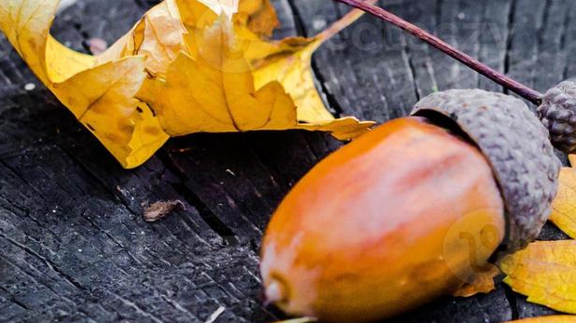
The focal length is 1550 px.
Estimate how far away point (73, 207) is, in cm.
15.8
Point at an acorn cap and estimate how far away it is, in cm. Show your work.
Location: (505, 154)
Edge pixels: (463, 89), (546, 220)
Size in the image = sqrt((546 - 463)**2 + (220 - 89)**2) = 155 px
Real size ~ 1.4 cm
Distance from the camera = focal length * real size / size in the image = 1550 * 1.4 / 155 = 14.0 cm
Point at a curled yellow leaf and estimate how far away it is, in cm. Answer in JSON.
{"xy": [165, 65], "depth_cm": 15.8}
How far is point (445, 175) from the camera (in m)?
0.142
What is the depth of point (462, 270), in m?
0.144
